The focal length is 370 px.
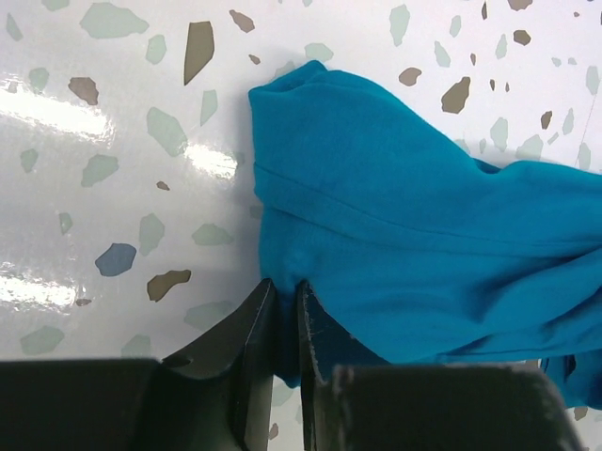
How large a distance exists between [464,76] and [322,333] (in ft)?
0.573

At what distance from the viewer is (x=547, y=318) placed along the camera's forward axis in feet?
0.719

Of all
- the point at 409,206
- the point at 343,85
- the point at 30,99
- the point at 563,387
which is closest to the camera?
the point at 30,99

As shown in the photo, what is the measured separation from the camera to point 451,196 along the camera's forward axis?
18.7 cm

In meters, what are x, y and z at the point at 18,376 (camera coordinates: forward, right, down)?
(0.033, -0.026, 0.013)

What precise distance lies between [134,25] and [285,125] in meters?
0.068

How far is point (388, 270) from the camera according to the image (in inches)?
7.09

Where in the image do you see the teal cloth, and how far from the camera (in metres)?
(404,236), 0.182 metres

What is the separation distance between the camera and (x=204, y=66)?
15.0 cm

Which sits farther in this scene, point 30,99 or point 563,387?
point 563,387

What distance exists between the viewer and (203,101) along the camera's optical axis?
15.2 centimetres

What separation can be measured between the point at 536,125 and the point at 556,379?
0.176 m

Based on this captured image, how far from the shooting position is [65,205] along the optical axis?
0.451 ft

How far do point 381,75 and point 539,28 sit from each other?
116 millimetres

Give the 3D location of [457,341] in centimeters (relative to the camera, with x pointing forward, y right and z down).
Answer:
(20.1, 8.3, 6.2)

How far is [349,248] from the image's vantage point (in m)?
0.172

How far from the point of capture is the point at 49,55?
13.0cm

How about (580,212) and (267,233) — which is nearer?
(267,233)
